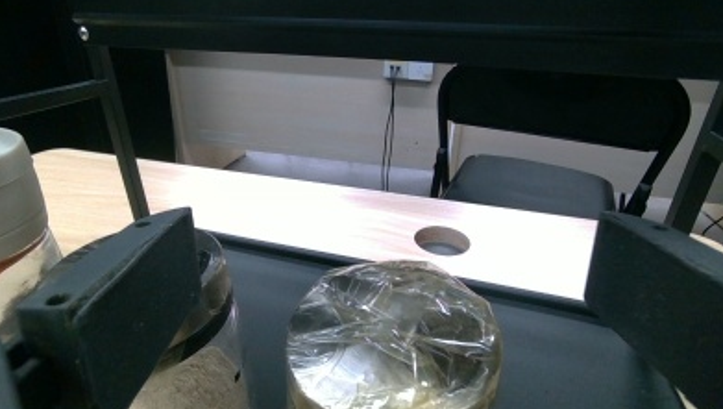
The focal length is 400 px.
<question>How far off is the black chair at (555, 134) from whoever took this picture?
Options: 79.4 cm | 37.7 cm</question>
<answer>79.4 cm</answer>
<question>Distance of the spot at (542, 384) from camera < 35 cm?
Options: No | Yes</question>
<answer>Yes</answer>
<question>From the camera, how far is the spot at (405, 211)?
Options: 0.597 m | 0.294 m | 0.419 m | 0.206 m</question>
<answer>0.419 m</answer>
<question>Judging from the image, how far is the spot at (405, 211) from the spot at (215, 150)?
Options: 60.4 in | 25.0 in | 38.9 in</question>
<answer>60.4 in</answer>
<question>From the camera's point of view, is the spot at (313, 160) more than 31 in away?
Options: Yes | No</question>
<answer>Yes</answer>
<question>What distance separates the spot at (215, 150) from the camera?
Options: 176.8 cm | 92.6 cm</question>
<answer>176.8 cm</answer>
